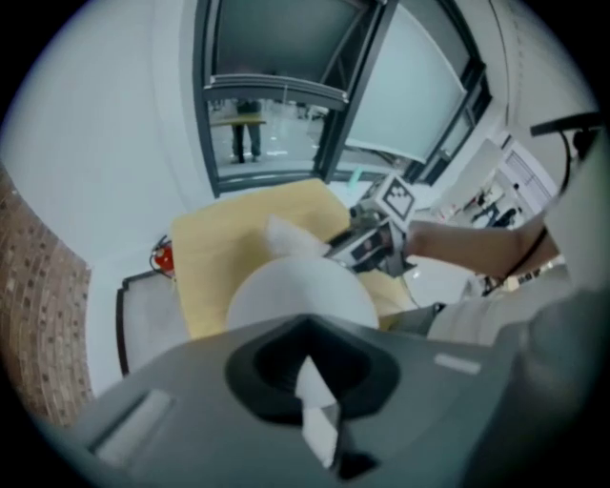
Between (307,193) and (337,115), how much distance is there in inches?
32.08

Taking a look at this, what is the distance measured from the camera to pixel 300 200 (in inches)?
20.34

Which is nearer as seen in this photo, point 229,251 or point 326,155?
point 229,251

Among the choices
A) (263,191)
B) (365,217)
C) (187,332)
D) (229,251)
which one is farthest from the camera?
(187,332)

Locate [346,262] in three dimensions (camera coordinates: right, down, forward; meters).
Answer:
(0.055, 0.025, 0.194)

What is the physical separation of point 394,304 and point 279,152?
8.529 ft

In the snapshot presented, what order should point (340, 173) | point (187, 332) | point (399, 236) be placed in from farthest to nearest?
point (340, 173) > point (187, 332) > point (399, 236)

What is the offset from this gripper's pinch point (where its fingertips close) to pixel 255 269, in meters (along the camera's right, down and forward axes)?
(-0.139, 0.010, 0.246)

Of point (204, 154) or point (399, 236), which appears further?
point (204, 154)

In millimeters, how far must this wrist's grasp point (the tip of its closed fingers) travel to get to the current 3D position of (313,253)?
109

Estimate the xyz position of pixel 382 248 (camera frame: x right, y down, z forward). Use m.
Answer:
(0.119, 0.006, 0.210)

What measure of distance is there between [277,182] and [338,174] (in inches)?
24.04

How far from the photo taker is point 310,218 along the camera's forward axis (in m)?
0.477

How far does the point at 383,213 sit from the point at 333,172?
116.0 cm

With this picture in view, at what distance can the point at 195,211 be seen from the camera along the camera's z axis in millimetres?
410

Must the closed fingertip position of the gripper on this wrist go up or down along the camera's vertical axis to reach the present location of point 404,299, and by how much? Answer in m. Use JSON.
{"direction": "down", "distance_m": 0.118}

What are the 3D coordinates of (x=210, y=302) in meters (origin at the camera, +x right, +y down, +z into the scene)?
(-0.228, 0.137, 0.289)

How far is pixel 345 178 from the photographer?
134.2 centimetres

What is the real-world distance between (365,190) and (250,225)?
1.350 m

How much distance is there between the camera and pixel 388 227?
7.26 inches

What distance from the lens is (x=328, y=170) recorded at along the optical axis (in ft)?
3.736

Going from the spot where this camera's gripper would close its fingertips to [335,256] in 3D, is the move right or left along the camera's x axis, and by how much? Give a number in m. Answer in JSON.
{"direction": "right", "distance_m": 0.032}

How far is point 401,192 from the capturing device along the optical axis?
7.18 inches

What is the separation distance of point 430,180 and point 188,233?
3.522m

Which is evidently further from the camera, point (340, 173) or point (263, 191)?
point (340, 173)

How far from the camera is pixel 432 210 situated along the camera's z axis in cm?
229.0

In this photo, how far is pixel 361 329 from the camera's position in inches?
2.96
